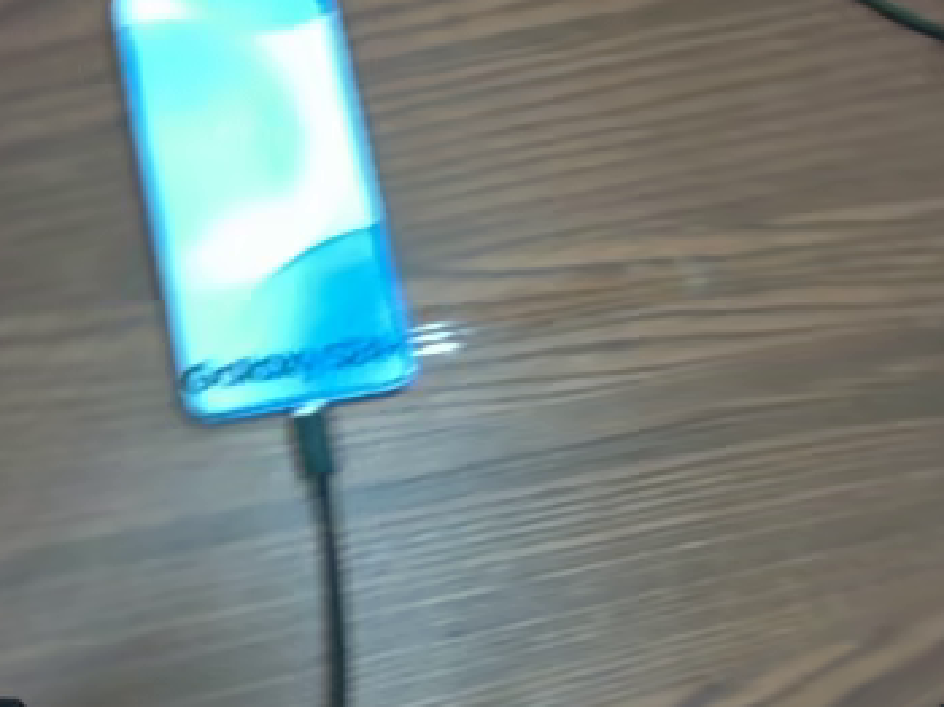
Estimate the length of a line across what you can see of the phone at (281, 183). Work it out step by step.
True size ≈ 7.6 cm
Endpoints: (148, 208), (373, 166)
Apparent size = √((373 − 148)² + (208 − 166)²) = 229 px
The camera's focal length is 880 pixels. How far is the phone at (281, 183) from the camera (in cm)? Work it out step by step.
Depth = focal length × true size ÷ apparent size = 880 × 7.6 ÷ 229 = 29.2 cm
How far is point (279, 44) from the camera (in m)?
0.305
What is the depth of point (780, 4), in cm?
37.7
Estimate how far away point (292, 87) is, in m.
0.303
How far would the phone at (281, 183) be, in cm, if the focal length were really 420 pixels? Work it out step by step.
Depth = focal length × true size ÷ apparent size = 420 × 7.6 ÷ 229 = 13.9 cm
